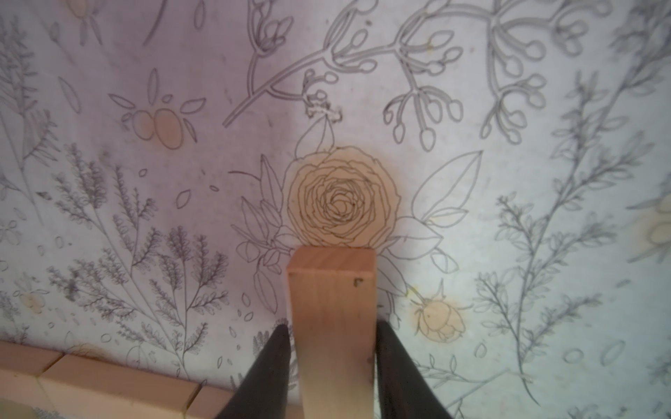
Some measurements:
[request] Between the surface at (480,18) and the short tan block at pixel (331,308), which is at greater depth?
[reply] short tan block at pixel (331,308)
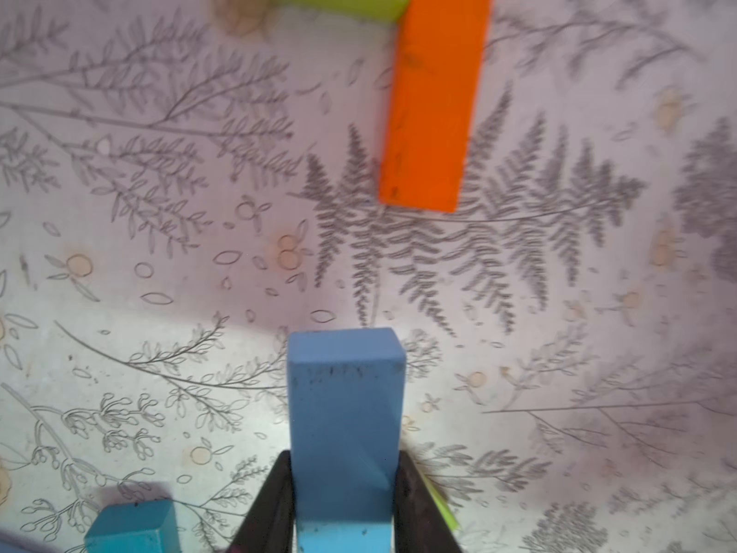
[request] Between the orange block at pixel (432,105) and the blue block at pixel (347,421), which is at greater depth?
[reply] orange block
